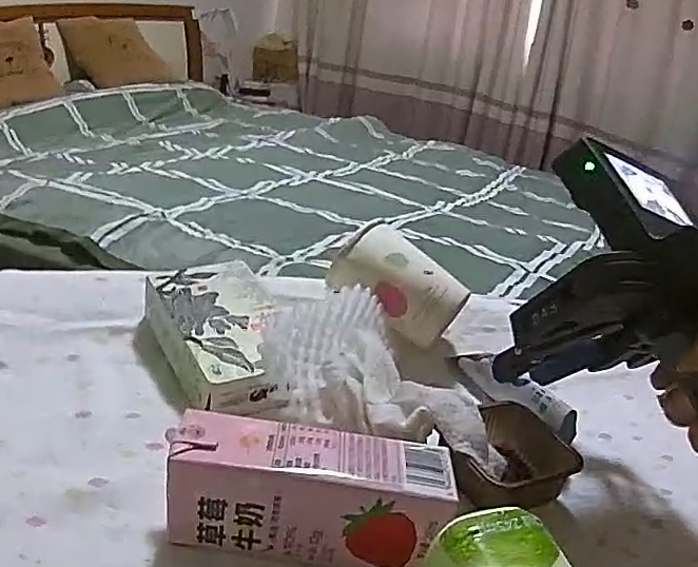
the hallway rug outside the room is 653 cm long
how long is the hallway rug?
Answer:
653 cm
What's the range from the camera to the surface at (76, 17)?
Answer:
7.8 feet
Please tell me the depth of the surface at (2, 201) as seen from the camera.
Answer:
4.1 feet
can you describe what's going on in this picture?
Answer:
a black gripper with a small lit screen reaches in from the right over a cluttered table with a pink carton, a patterned box, a tipped paper cup, a brown tray and some crumpled white material. behind the table there's a bed with a green and white quilt and tan pillows, with curtains along the back.
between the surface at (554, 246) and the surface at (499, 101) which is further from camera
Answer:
the surface at (499, 101)
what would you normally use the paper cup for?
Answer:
holding drinks
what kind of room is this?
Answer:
a bedroom
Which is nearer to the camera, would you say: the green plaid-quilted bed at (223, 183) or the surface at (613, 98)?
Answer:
the green plaid-quilted bed at (223, 183)
